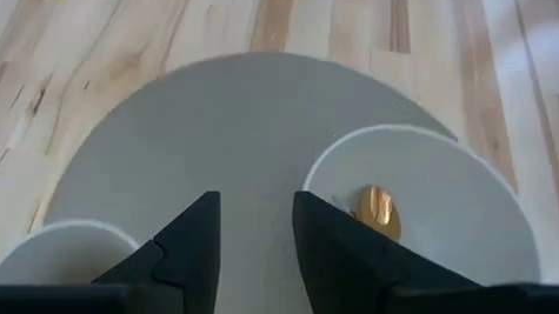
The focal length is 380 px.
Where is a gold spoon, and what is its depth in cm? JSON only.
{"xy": [377, 209], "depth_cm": 28.5}
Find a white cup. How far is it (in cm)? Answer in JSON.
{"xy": [64, 247], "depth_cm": 19.0}
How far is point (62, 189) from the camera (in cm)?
30.6
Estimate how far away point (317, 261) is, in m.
0.086
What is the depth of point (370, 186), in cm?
28.3
